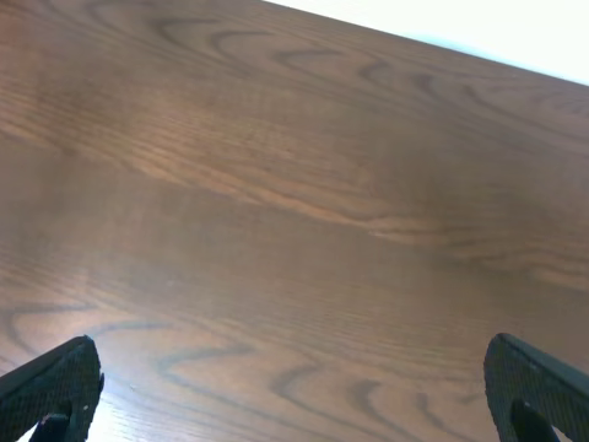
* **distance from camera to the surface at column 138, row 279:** 0.489m
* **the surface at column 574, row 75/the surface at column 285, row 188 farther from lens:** the surface at column 574, row 75
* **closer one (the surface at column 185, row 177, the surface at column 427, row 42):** the surface at column 185, row 177
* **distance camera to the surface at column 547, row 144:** 0.617m
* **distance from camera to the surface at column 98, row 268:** 0.488m
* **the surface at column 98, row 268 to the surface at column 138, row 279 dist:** 0.051m
